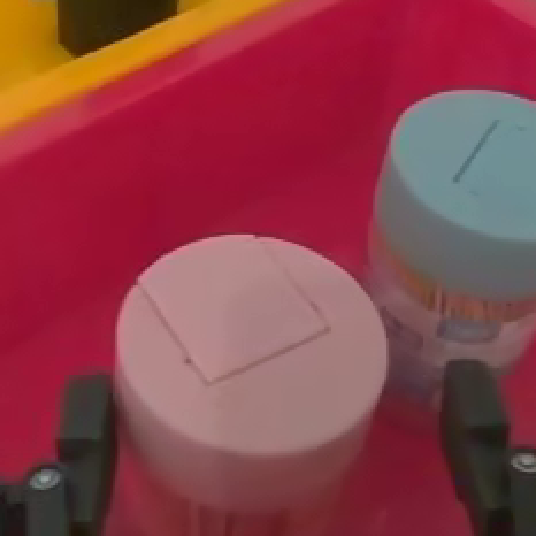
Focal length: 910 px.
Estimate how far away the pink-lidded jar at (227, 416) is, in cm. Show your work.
Actual size ≈ 4.4 cm
Edge pixels: (124, 421), (372, 411)
Size in the image = √((372 - 124)² + (421 - 411)²) = 248 px
Depth = focal length × actual size / size in the image = 910 × 4.4 / 248 = 16.1 cm
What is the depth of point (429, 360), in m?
0.214
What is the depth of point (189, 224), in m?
0.270
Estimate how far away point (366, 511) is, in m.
0.226
